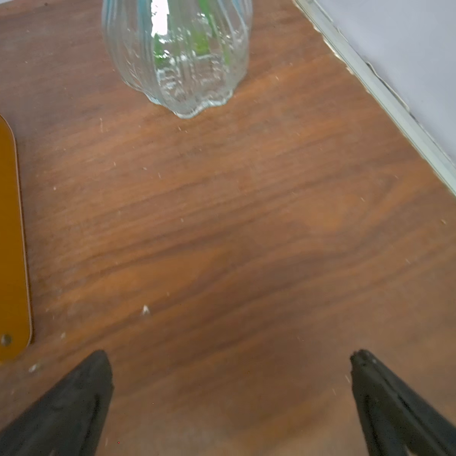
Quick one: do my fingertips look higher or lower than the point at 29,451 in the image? Higher.
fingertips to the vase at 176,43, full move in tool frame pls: Left 0.038 metres; up 0.112 metres; forward 0.149 metres.
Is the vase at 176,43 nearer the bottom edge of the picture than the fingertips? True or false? False.
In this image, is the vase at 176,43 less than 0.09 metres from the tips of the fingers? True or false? False.
